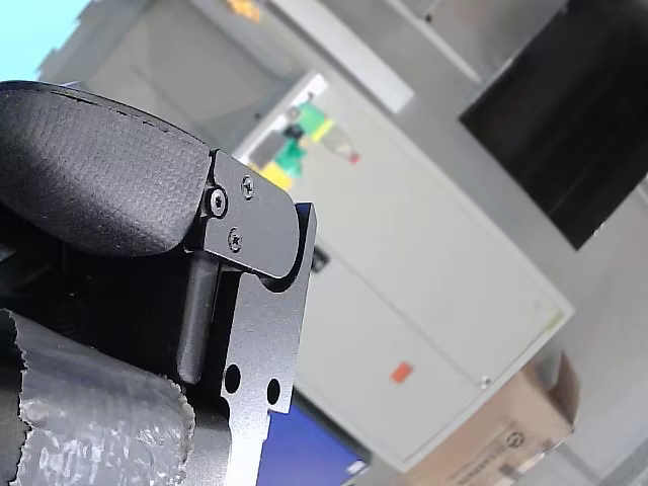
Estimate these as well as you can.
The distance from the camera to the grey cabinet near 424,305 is 1.9 metres.
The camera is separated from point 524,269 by 1.9 metres.
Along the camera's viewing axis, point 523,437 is 1.8 metres out.
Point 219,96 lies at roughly 1.8 metres from the camera.
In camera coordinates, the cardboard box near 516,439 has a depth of 1.8 metres.
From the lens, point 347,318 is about 1.9 metres away.
